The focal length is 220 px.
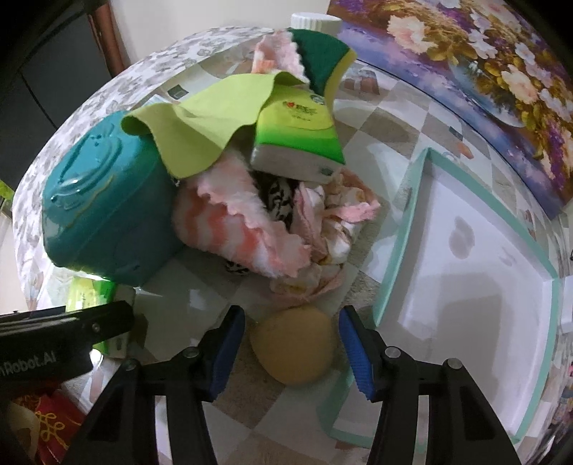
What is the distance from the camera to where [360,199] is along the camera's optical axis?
14.6 cm

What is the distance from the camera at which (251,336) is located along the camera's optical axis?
0.121m

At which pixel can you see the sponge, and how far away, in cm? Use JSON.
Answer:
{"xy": [294, 345], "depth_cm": 11.5}

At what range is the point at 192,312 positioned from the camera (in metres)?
0.133

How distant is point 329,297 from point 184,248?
107 mm

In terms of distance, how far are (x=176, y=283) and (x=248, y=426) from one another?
0.110 m

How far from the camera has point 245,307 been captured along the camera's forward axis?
0.136 m

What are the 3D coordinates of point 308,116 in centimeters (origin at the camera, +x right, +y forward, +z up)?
(1.0, 10.5, 7.5)

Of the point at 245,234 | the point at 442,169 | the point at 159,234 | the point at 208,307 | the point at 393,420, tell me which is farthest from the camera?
the point at 442,169

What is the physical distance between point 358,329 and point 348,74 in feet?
1.098

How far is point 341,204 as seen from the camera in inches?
5.43

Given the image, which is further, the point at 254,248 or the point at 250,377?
the point at 250,377

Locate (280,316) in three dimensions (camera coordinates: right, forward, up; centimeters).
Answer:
(-0.6, 12.0, -3.6)

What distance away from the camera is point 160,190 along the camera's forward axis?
0.292 feet

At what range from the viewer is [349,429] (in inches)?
4.27

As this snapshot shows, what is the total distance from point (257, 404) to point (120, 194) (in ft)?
0.456

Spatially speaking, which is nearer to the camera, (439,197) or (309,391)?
(309,391)

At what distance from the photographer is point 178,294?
5.34 inches
